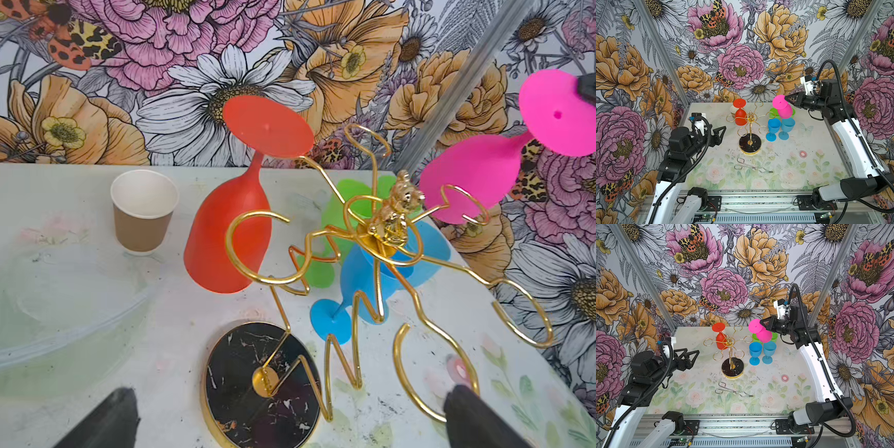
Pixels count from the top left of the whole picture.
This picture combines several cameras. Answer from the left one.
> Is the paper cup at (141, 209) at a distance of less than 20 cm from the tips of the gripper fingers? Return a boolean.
false
